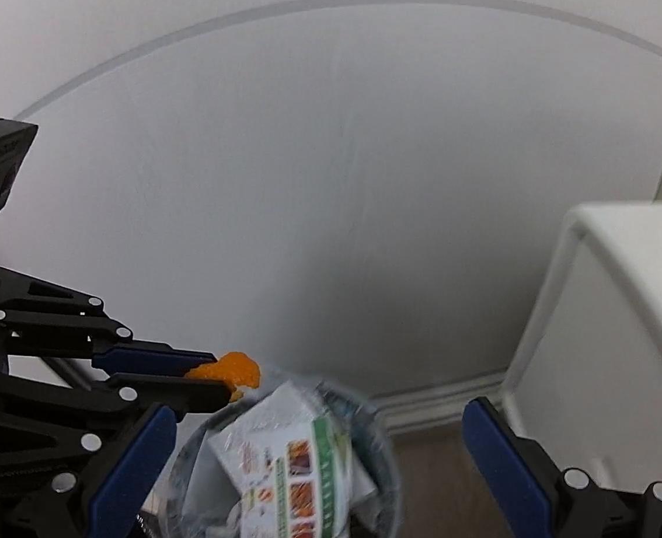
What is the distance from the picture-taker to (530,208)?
12.05 inches

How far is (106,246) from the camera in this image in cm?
24.0

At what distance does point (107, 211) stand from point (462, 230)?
0.290 m

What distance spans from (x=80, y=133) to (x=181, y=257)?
0.125m

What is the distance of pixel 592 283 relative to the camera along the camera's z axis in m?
0.196

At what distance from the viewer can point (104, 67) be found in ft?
0.534

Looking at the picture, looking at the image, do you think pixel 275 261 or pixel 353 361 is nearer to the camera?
pixel 275 261

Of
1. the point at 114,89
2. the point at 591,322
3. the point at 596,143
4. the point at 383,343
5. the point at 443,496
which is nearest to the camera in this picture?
the point at 114,89

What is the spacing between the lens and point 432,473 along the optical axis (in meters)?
0.531

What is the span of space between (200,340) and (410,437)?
419mm

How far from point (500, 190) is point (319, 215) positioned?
0.160 meters

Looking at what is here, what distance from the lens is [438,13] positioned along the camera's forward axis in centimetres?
18.4

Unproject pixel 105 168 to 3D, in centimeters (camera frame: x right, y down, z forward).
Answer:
(-15.2, -7.3, 20.4)

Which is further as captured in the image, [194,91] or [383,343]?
[383,343]

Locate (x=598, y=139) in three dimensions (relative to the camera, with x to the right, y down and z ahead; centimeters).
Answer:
(26.2, -13.6, 26.5)

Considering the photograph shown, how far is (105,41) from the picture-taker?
15.2cm

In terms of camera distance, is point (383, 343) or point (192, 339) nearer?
point (192, 339)

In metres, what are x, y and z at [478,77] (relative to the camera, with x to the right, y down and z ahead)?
(0.106, -0.140, 0.218)

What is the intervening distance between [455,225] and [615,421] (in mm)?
209

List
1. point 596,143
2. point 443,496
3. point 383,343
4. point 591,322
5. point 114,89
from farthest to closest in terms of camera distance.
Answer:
point 443,496 > point 383,343 > point 596,143 > point 591,322 > point 114,89

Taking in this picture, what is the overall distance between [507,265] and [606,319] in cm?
16.8

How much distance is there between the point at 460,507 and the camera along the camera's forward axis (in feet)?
1.576

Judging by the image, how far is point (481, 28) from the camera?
193 millimetres
